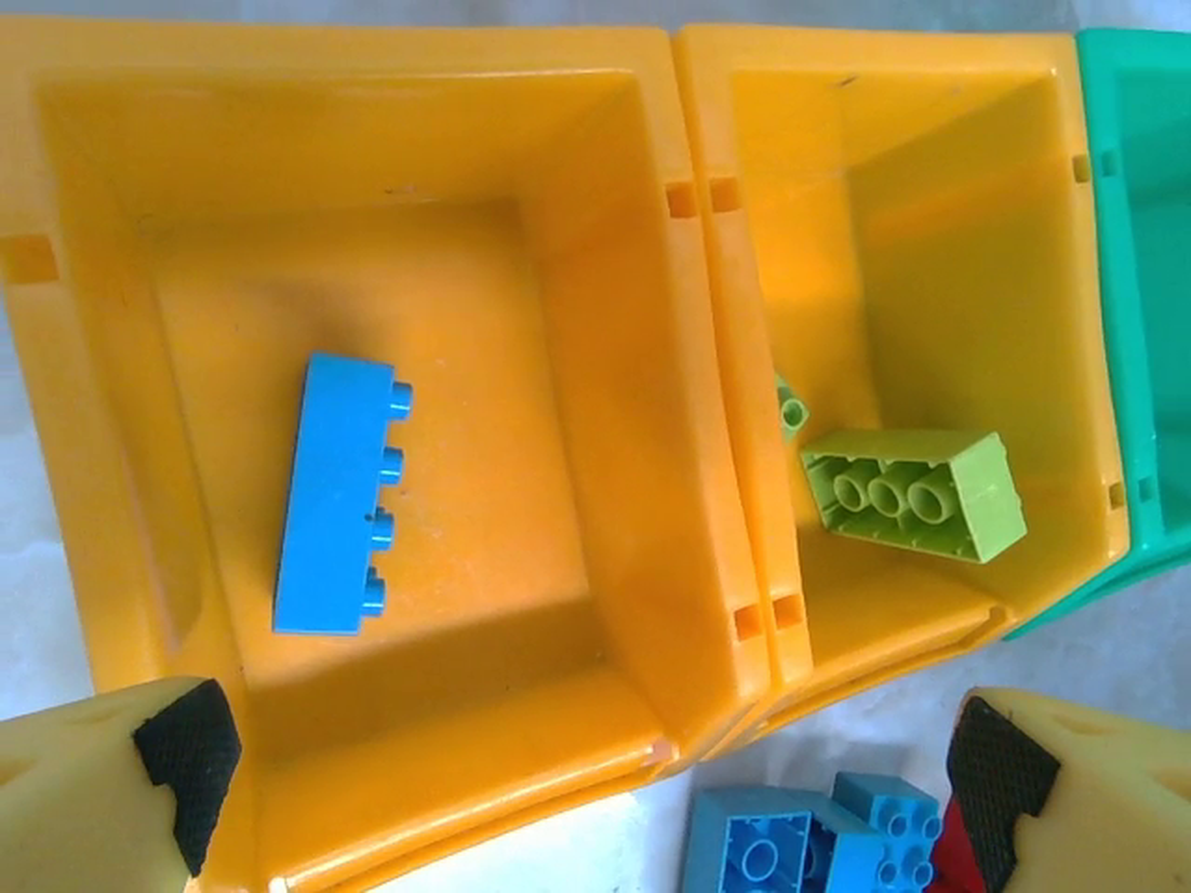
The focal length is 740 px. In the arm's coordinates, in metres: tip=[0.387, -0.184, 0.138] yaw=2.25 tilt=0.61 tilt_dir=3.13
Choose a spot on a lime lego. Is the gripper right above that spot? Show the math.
Lime lego: pixel (916, 492)
Going straight down, the gripper lands at: (412, 576)
Error right in the image ≈ 0.135 m
Error up in the image ≈ 0.024 m
Image right, in the arm's axes = (cos(yaw), sin(yaw)) = (cos(2.25), sin(2.25)) = (-0.628, 0.778)
Image up, in the arm's axes = (-sin(yaw), cos(yaw)) = (-0.778, -0.628)
Move = error right × image right + error up × image up = 0.135 × (-0.628, 0.778) + 0.024 × (-0.778, -0.628) = (-0.103, 0.090) m
Goal = tip + move = (0.387, -0.184) + (-0.103, 0.090) = (0.284, -0.094) m
Distance to move = √((-0.103)² + 0.090²) = 0.137 m
Lined up (within 0.02 m)? 0.137 ≥ 0.02, so no
